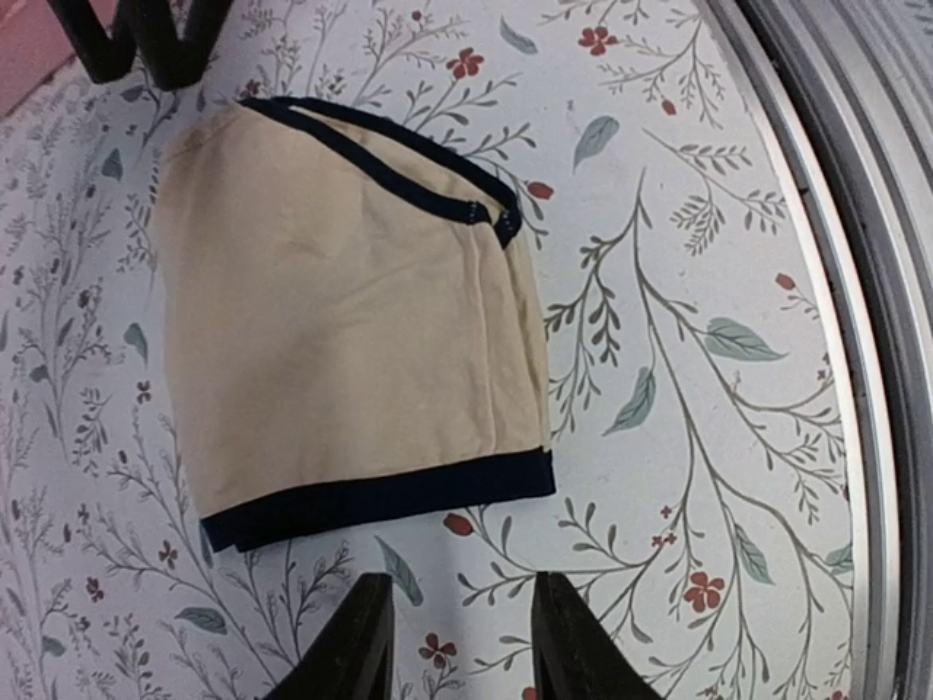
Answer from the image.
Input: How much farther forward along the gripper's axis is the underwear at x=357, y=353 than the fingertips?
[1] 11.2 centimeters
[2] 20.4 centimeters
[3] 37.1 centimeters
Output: [1] 11.2 centimeters
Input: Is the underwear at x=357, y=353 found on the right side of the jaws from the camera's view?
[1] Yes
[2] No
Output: [2] No
